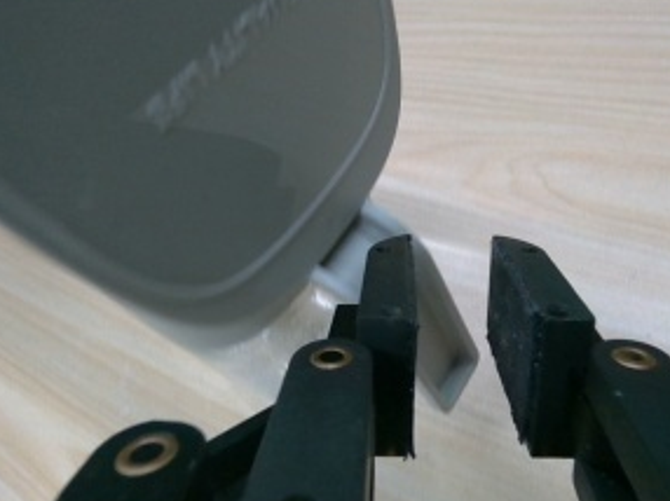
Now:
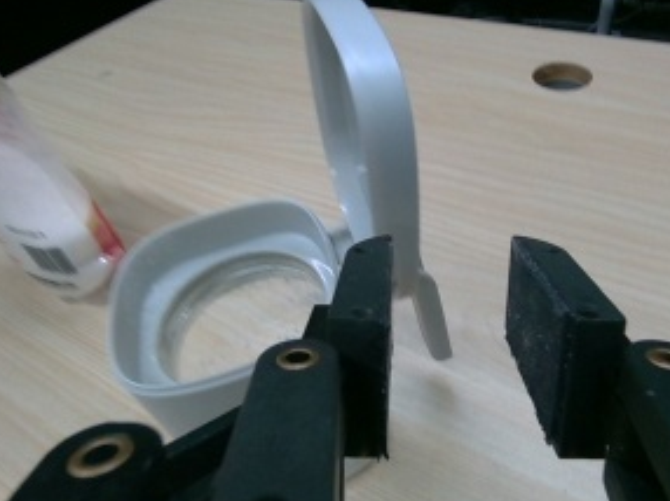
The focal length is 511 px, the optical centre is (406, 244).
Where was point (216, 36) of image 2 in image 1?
out of view
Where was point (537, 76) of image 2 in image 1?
out of view
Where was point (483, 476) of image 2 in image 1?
hidden
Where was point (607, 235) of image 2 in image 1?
out of view
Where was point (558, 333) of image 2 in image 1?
on the gripper
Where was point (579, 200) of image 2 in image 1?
[638, 27]
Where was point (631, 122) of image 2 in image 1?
out of view
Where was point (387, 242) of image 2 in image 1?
on the gripper
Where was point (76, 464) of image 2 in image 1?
on the gripper
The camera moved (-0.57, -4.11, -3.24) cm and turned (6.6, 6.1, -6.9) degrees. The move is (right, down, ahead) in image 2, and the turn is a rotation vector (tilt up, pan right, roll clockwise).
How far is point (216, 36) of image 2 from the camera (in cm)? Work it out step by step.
In image 1: out of view, so can't triangulate
Depth ≈ 55.9 cm
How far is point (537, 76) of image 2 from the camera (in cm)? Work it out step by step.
In image 1: out of view, so can't triangulate
Depth ≈ 44.7 cm
